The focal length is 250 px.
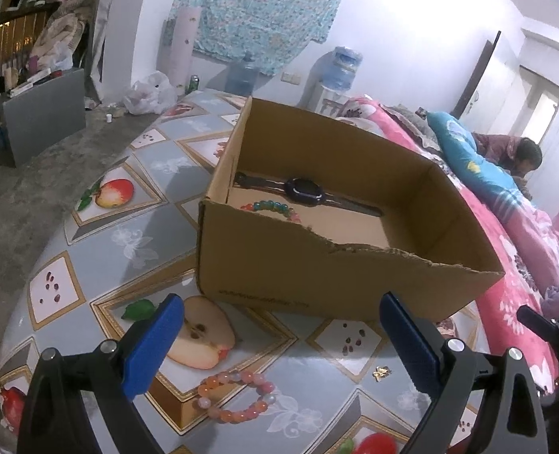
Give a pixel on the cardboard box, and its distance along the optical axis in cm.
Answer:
(321, 277), 16.7 cm

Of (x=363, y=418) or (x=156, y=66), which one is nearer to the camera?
(x=363, y=418)

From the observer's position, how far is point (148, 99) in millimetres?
1324

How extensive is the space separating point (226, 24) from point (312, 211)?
2.057 m

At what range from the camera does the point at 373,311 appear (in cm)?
21.1

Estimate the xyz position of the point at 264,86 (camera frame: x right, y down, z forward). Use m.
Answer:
(-0.138, -1.247, 1.922)

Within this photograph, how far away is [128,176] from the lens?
273 millimetres

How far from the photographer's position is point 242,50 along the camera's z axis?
65.26 inches

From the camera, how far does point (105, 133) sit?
1.107 metres

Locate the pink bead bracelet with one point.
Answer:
[235,395]

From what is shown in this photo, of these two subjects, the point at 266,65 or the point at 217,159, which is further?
the point at 266,65

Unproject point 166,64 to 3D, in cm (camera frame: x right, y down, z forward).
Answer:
(-92.8, -132.8, 153.1)

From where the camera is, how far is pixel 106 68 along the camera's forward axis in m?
1.147

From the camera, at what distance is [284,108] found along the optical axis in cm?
28.6

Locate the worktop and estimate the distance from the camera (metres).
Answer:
[93,249], 0.193 metres

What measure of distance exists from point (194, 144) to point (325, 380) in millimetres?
368

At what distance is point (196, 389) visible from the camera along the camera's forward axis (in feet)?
0.479

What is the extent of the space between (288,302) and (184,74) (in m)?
2.095

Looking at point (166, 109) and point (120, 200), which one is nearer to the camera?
point (120, 200)

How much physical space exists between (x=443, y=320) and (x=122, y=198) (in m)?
0.423
